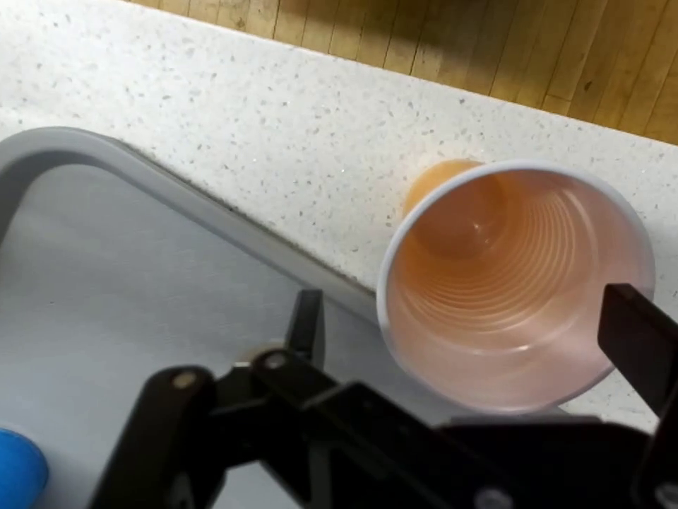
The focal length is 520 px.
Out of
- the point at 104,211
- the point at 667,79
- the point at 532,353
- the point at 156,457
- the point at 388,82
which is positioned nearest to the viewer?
the point at 156,457

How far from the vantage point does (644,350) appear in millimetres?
130

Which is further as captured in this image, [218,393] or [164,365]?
[164,365]

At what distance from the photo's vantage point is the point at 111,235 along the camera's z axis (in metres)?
0.290

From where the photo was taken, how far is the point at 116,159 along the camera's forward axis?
0.862ft

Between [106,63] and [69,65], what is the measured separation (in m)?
0.018

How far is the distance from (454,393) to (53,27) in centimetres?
25.4

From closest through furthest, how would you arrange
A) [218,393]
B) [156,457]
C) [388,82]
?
1. [156,457]
2. [218,393]
3. [388,82]

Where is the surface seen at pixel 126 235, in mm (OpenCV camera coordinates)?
(-117, -11, 290)

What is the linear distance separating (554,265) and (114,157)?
0.712ft

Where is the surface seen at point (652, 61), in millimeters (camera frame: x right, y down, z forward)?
(643, -395, 1021)

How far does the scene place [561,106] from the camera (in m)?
1.061

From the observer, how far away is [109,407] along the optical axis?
0.326m

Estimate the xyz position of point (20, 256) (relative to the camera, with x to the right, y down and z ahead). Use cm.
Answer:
(-17.7, 0.1, 29.7)

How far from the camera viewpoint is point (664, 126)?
1061 mm

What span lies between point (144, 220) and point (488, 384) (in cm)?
20.0

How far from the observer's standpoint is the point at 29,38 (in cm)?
26.2

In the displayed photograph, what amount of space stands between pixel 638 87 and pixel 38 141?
113.4cm

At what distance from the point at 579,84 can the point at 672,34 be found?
199 mm

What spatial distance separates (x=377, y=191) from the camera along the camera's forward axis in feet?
0.916

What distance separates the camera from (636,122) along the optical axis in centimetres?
106.2

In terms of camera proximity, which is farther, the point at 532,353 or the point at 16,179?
the point at 16,179

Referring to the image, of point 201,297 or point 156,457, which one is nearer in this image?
point 156,457
